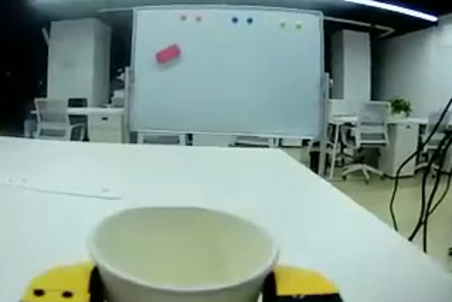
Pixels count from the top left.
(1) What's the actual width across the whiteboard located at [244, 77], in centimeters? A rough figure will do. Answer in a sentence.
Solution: The span of the whiteboard located at [244, 77] from edge to edge is 58cm.
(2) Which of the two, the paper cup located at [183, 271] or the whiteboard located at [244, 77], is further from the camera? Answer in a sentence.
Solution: Seen from the camera, of the paper cup located at [183, 271] and the whiteboard located at [244, 77] the further one is the whiteboard.
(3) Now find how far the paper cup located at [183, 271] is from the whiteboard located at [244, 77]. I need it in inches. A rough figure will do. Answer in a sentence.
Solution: The straight-line distance between the whiteboard located at [244, 77] and the paper cup located at [183, 271] is 49in.
